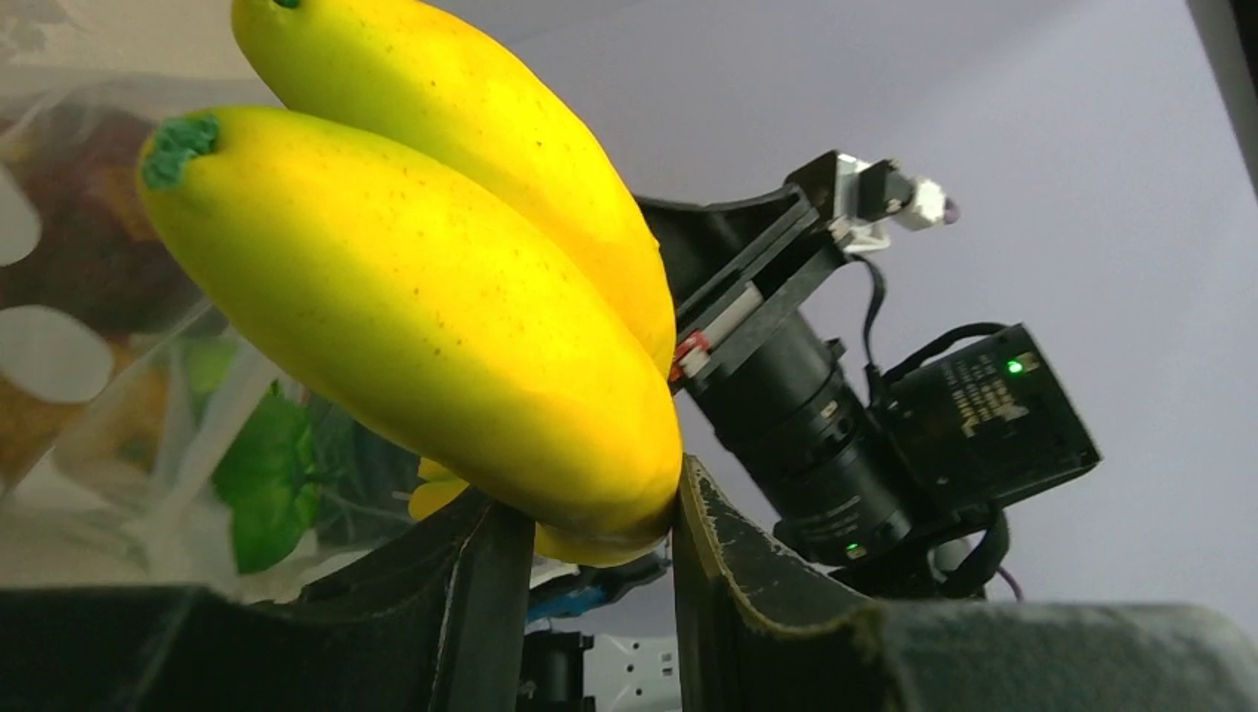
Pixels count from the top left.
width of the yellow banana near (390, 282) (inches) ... 1.2
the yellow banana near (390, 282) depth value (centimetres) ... 6.8
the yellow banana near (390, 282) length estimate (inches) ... 3.4
